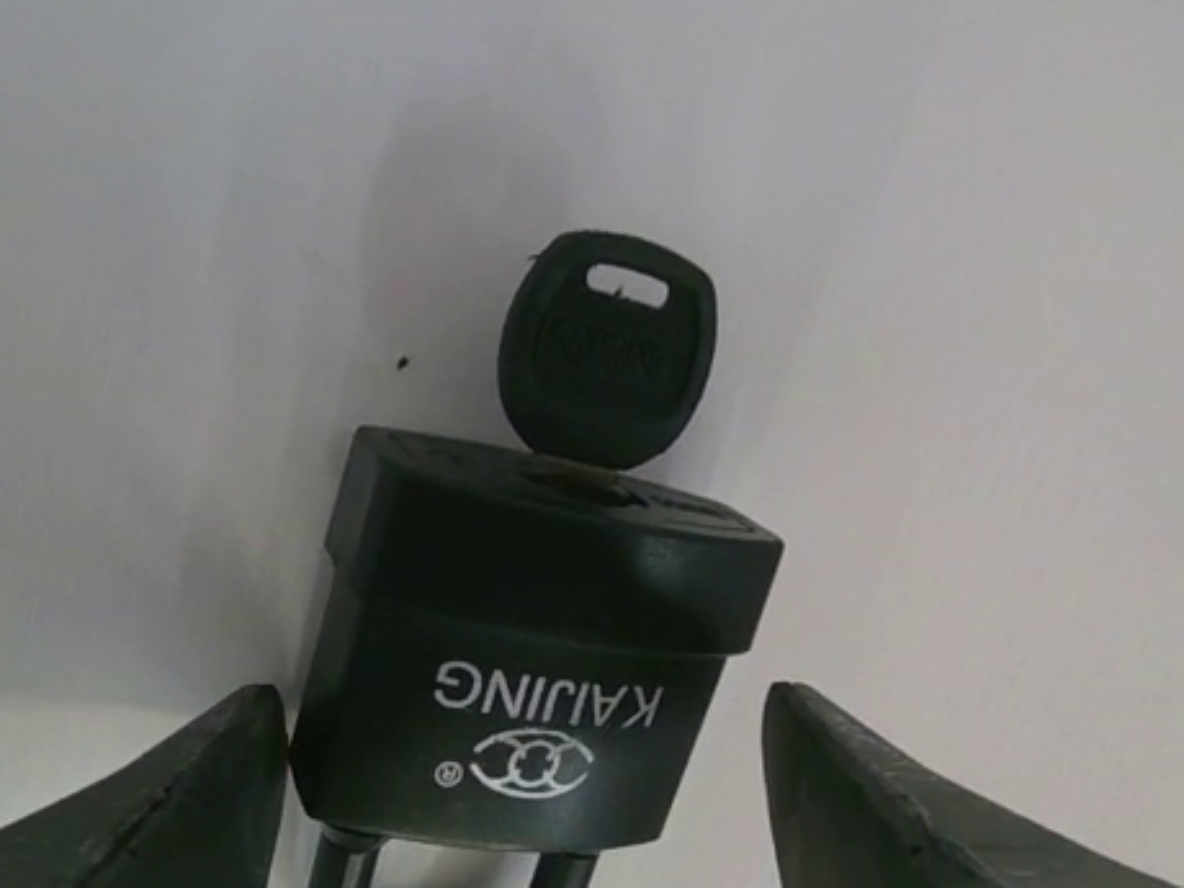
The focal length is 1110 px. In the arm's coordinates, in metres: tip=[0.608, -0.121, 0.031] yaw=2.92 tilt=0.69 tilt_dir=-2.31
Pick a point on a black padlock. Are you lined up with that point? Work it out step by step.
Black padlock: at (552, 582)
Where the gripper would land if lowered straight down: (522, 703)
Error right in the picture ≈ -0.002 m
Error up in the picture ≈ 0.021 m
Picture right, in the arm's axes = (cos(yaw), sin(yaw)) = (cos(2.92), sin(2.92)) = (-0.976, 0.220)
Picture up, in the arm's axes = (-sin(yaw), cos(yaw)) = (-0.220, -0.976)
Move = error right · picture right + error up · picture up = -0.002 · (-0.976, 0.220) + 0.021 · (-0.220, -0.976) = (-0.003, -0.021) m
Goal = tip + move = (0.608, -0.121) + (-0.003, -0.021) = (0.605, -0.142) m
Length of the move = √((-0.003)² + (-0.021)²) = 0.021 m
Lined up (within 0.02 m)? 0.021 ≥ 0.02, so no
